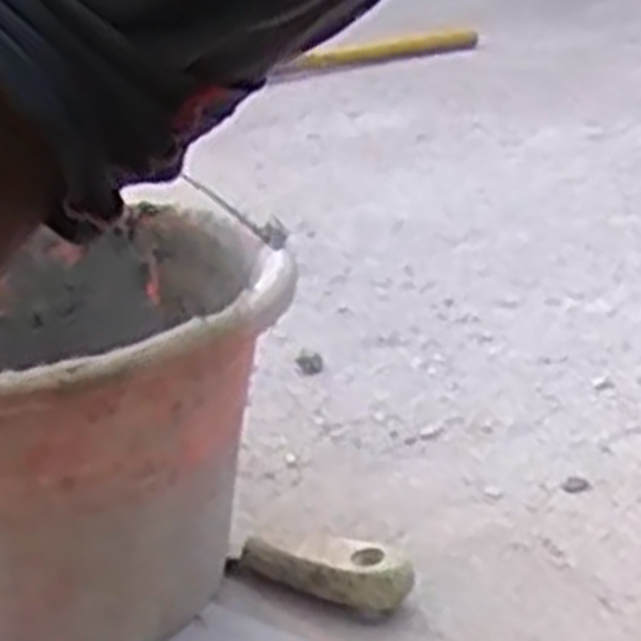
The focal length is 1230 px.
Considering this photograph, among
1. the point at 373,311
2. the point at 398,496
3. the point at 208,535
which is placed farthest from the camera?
the point at 373,311

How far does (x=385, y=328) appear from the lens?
895 mm

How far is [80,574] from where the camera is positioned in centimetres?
50.8

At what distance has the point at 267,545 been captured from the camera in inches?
23.68

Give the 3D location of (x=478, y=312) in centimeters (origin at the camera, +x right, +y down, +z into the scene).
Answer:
(11.6, -0.5, 91.2)

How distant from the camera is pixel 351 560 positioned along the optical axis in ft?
1.886

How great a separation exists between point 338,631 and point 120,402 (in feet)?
0.543

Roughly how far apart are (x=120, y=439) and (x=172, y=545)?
0.071 m

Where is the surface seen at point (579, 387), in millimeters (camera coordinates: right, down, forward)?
(165, 43, 787)

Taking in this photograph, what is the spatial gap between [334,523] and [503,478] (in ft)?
0.340

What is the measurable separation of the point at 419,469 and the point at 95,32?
45.3cm

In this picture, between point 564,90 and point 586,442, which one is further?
point 564,90

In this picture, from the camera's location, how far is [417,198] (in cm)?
118.8

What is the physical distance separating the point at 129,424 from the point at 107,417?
12 mm

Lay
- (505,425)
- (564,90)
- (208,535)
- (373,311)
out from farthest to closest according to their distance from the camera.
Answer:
(564,90), (373,311), (505,425), (208,535)

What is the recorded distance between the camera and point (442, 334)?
0.877 m

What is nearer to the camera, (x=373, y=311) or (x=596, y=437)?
(x=596, y=437)

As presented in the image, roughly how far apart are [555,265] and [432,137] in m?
0.421

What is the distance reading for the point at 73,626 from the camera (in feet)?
1.710

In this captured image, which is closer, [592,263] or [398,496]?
[398,496]

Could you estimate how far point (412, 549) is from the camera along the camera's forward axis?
63.0 cm

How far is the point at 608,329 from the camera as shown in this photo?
0.873 meters

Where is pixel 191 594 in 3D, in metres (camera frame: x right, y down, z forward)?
(-0.059, 0.126, 0.564)
